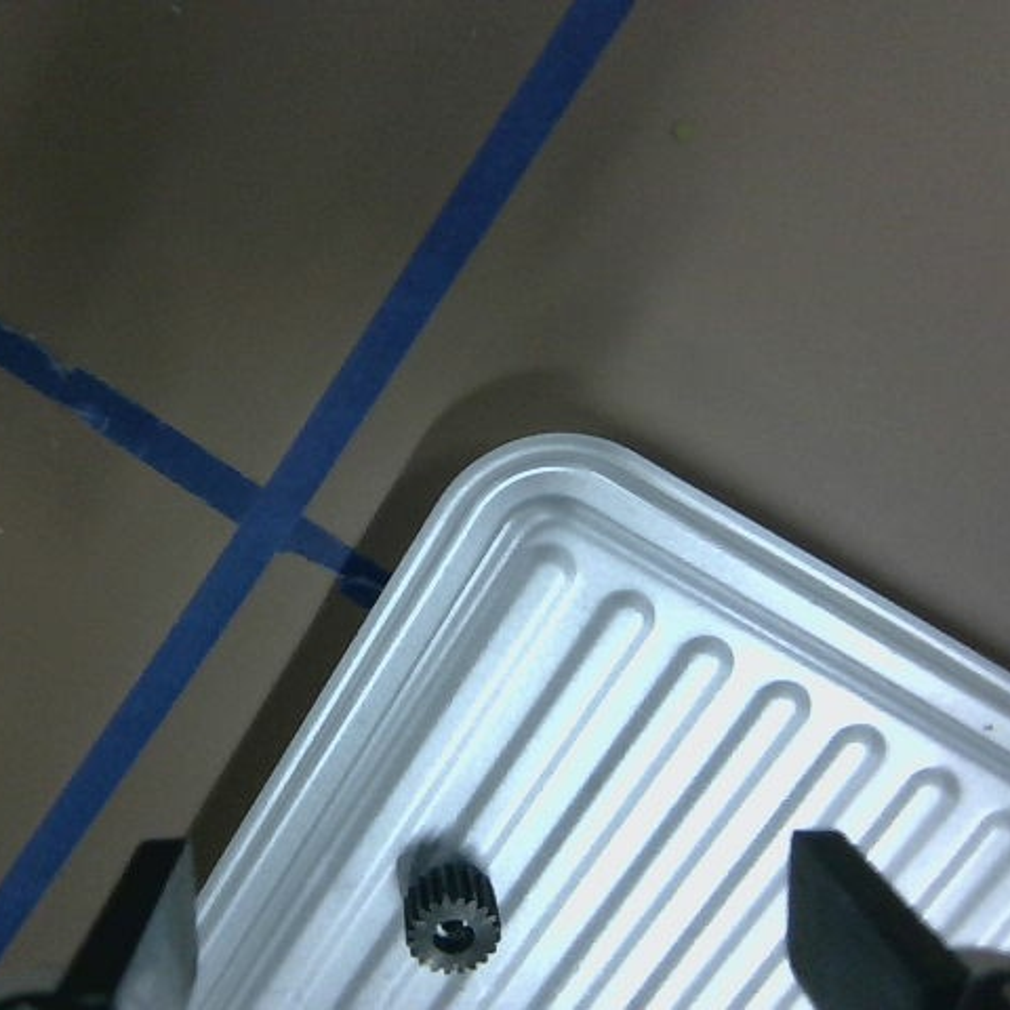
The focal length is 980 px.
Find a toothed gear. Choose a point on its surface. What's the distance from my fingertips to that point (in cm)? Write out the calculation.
Where the fingertips would meet: pixel (484, 857), depth ≈ 16.0 cm
Toothed gear: pixel (453, 920), depth ≈ 22.8 cm
Ahead = object depth - fingertip depth = 22.8 - 16.0 = 6.8 cm
Right of the fingertips ≈ -0.2 cm
Down from the fingertips ≈ 3.9 cm
Straight-line distance = √(ahead² + right² + down²) = √(6.8² + (-0.2)² + 3.9²) = 7.8 cm
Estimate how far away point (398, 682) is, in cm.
22.2
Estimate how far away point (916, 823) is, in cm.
22.4
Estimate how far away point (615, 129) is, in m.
0.195
